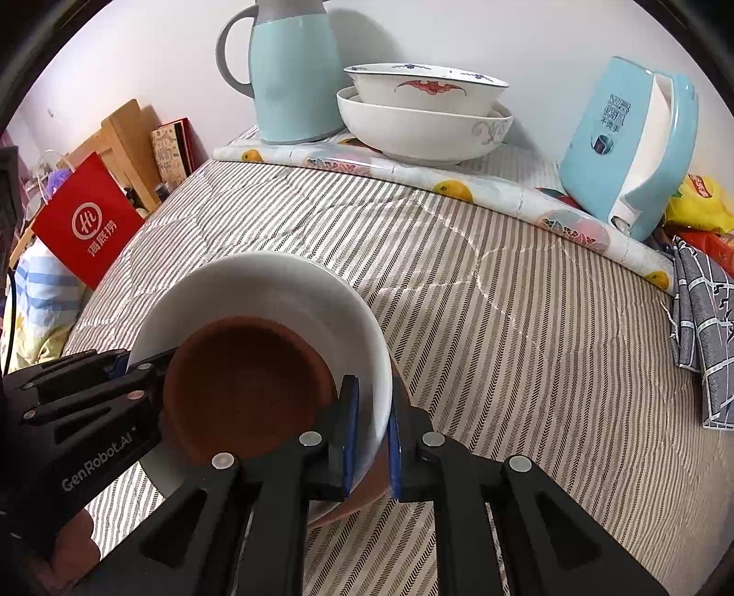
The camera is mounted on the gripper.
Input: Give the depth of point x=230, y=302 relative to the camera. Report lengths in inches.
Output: 5.4 inches
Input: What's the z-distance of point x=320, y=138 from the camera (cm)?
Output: 32.5 centimetres
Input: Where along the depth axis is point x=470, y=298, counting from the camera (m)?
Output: 0.196 metres
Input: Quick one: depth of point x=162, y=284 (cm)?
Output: 21.9 centimetres
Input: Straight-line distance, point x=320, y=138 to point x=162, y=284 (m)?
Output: 0.269 metres
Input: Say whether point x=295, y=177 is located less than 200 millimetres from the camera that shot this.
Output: no
